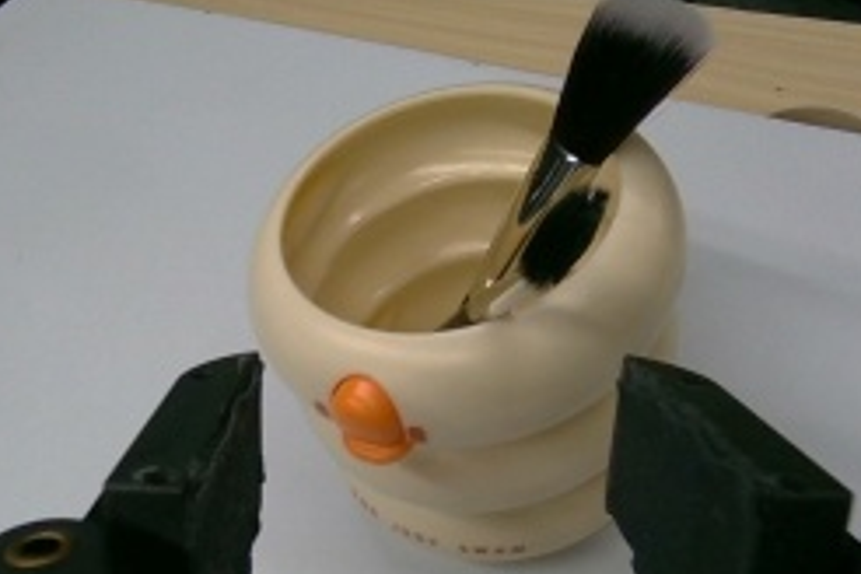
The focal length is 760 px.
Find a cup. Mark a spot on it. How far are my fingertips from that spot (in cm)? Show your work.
Where the fingertips would meet: at (423, 397), depth ≈ 11.2 cm
Cup: at (463, 337), depth ≈ 14.9 cm
Ahead = object depth - fingertip depth = 14.9 - 11.2 = 3.7 cm
Right of the fingertips ≈ 1.1 cm
Down from the fingertips ≈ -1.0 cm
Straight-line distance = √(ahead² + right² + down²) = √(3.7² + 1.1² + (-1.0)²) = 4.0 cm
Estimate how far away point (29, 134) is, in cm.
44.6
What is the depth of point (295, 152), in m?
0.363
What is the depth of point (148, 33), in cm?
47.7
